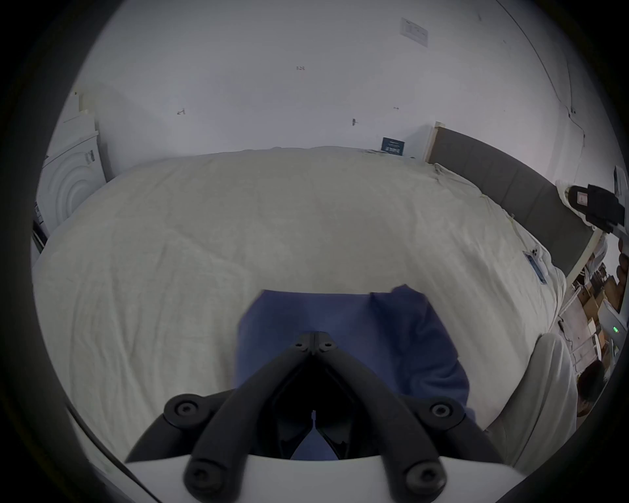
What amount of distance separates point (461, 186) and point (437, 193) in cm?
33.8

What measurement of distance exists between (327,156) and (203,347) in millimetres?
831

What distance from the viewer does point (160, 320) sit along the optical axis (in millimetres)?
167

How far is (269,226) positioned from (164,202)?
31.2 centimetres

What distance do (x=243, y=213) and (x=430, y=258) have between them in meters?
0.373

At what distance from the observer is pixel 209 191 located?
0.409m

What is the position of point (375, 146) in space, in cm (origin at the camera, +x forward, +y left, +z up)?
(103.3, -38.7, 68.3)

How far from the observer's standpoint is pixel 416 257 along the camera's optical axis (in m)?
0.307

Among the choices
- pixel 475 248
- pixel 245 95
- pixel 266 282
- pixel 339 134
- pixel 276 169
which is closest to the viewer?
pixel 266 282

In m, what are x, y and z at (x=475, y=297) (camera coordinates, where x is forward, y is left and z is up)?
(0.250, -0.293, -0.083)

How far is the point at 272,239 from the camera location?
298mm

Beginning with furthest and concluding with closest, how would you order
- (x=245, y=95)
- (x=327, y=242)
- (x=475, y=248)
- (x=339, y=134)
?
(x=339, y=134), (x=245, y=95), (x=475, y=248), (x=327, y=242)

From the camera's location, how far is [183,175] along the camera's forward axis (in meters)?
0.510

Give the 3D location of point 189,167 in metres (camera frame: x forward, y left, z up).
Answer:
(0.577, 0.496, 0.334)

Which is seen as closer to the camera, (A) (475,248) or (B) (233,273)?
(B) (233,273)

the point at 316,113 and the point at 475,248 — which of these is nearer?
the point at 475,248

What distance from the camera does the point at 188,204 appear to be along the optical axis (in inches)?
14.10

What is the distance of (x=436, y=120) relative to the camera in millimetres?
927

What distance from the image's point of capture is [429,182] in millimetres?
660

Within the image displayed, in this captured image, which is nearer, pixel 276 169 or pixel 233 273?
pixel 233 273

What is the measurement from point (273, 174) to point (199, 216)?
27.4cm

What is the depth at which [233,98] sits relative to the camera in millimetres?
686

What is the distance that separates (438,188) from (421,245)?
1.577 feet
